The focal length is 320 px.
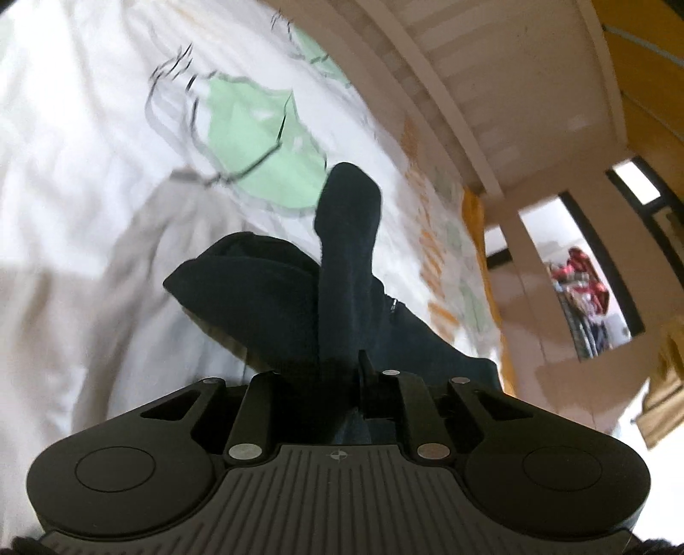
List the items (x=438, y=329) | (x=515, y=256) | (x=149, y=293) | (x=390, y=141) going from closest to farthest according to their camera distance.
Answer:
1. (x=149, y=293)
2. (x=438, y=329)
3. (x=390, y=141)
4. (x=515, y=256)

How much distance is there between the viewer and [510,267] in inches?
43.53

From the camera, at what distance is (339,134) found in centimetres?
50.5

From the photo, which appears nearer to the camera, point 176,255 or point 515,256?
point 176,255

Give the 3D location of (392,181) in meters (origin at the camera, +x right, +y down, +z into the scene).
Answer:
(0.107, -0.211, 0.612)

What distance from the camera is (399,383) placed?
9.5cm

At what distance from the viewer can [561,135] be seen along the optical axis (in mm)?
1004

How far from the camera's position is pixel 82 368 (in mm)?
110

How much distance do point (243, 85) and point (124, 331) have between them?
0.36 m

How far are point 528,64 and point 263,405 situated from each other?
52.37 inches

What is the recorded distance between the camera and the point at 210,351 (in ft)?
0.56

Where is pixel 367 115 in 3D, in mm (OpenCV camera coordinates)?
(66, -403, 672)

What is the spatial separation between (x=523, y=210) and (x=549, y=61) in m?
0.66

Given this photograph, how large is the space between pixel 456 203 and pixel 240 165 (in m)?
0.97

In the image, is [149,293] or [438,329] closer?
[149,293]

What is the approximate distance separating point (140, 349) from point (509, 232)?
1339 mm

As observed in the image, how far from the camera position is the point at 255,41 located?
378mm

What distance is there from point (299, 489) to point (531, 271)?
122.3 centimetres

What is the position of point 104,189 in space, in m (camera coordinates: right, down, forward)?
(-0.150, -0.061, 0.155)

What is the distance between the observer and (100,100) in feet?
0.52

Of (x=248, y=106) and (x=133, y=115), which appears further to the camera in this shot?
(x=248, y=106)

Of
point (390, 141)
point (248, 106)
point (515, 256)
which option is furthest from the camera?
point (515, 256)

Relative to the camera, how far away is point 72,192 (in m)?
0.13
